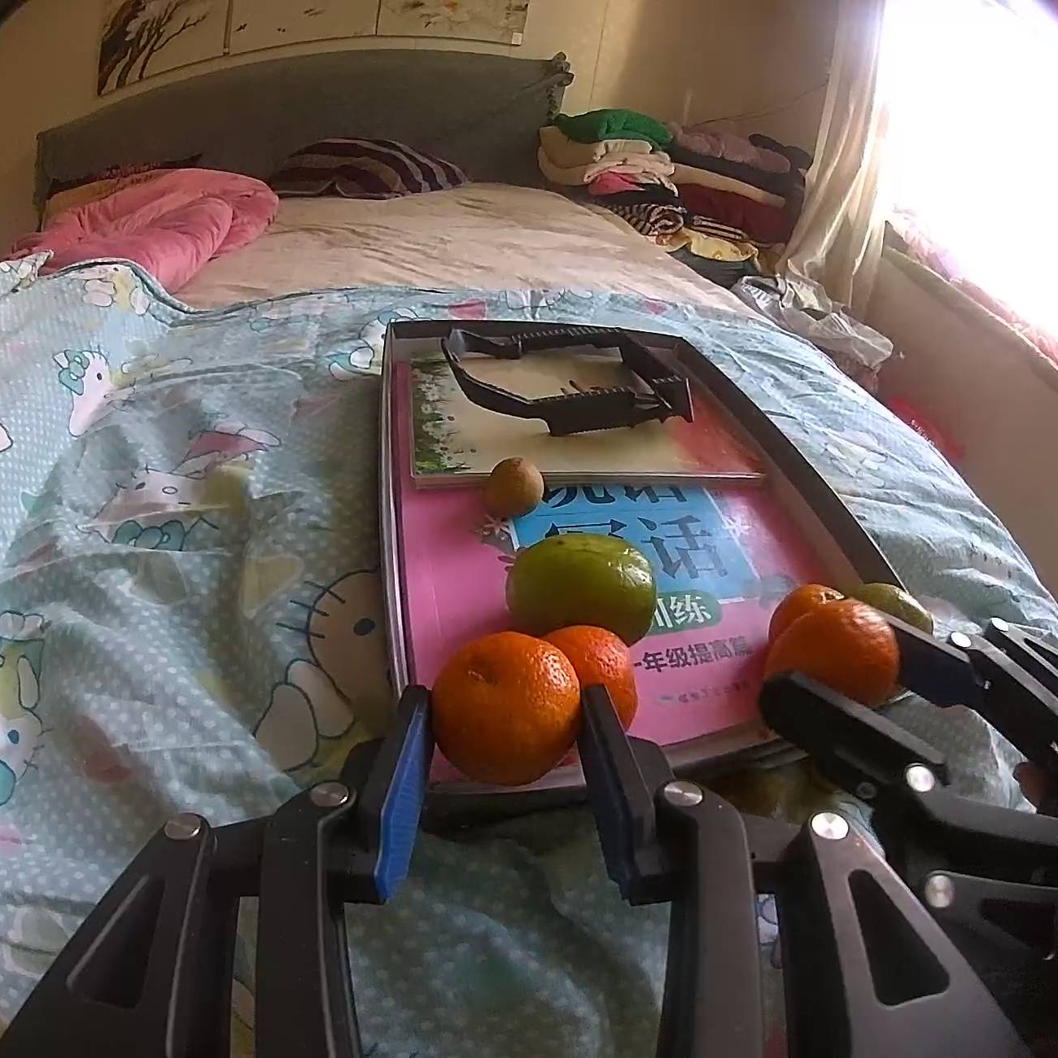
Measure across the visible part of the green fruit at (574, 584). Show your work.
Physical size ≈ 5.3 cm
Opposite edges: (507, 577), (657, 594)
Size in pixels = √((657 − 507)² + (594 − 577)²) = 151 px
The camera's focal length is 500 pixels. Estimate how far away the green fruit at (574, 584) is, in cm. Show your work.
Distance from the camera = focal length × physical size / size in pixels = 500 × 5.3 / 151 = 17.5 cm
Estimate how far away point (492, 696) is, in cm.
10.9
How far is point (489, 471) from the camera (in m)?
0.235
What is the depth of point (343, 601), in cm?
17.6
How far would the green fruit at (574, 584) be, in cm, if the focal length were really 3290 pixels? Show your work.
Distance from the camera = focal length × physical size / size in pixels = 3290 × 5.3 / 151 = 115.5 cm
